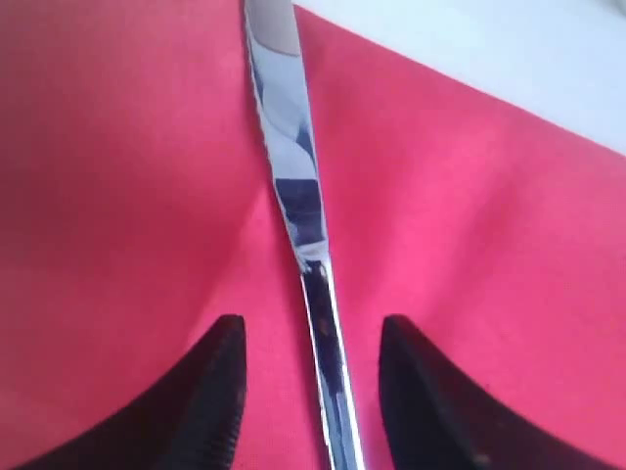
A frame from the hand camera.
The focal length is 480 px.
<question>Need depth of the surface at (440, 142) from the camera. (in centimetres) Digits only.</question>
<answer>15.3</answer>
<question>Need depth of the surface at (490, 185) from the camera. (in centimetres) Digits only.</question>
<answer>15.3</answer>
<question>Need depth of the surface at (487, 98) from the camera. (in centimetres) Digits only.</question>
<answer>15.5</answer>
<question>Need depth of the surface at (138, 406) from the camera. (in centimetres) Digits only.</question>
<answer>7.7</answer>
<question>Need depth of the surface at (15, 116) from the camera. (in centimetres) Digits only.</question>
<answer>15.2</answer>
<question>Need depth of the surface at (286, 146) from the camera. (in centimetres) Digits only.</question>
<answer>15.0</answer>
